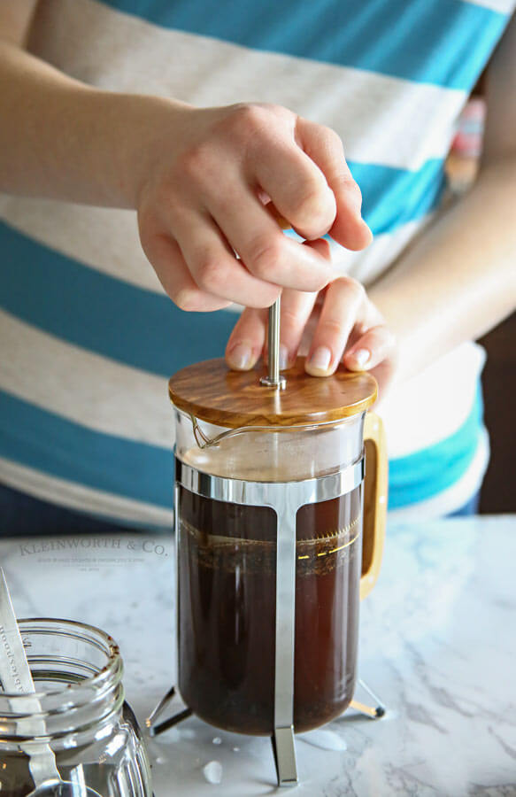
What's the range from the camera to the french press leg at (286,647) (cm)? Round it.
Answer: 67 centimetres.
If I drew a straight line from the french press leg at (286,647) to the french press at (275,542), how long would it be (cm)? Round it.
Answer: 6 centimetres.
